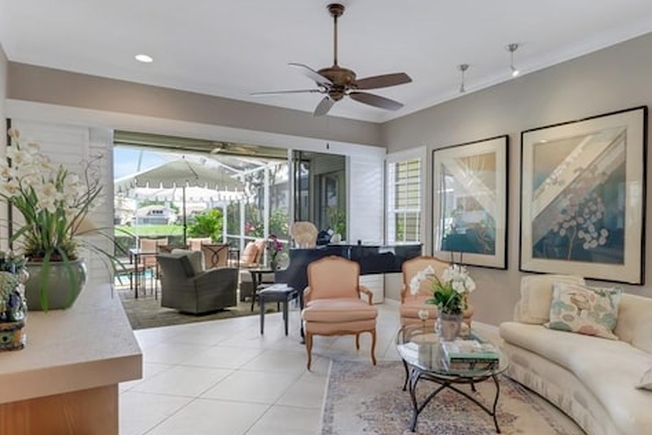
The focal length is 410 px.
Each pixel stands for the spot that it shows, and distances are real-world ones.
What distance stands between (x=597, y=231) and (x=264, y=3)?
3.45m

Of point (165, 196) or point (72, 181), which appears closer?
point (72, 181)

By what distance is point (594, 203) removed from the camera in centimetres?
363

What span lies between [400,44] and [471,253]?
2.54 m

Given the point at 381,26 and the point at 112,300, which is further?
the point at 381,26

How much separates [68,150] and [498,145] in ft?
15.6

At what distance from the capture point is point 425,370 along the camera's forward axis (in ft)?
7.80

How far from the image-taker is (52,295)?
2.15m

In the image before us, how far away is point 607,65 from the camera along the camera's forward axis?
3636 millimetres

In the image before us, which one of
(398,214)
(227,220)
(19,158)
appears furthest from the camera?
(227,220)

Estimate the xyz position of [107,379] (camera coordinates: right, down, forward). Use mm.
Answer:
(-732, 551, 1436)

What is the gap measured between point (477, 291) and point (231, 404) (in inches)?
128

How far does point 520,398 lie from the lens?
2841 mm

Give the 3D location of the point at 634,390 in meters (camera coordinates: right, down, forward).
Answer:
(1.57, 0.88, 1.91)

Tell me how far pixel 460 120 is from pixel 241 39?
2.81 m

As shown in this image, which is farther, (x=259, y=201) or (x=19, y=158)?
(x=259, y=201)

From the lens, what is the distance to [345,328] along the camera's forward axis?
3661 mm

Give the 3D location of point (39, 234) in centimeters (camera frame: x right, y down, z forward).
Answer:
(-136, 9, 211)

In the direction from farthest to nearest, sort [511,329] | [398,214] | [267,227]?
[267,227], [398,214], [511,329]

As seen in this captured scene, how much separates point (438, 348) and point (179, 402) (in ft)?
6.17

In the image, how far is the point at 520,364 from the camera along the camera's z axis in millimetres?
3057

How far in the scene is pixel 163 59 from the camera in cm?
462

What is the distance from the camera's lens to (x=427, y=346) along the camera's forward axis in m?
2.79
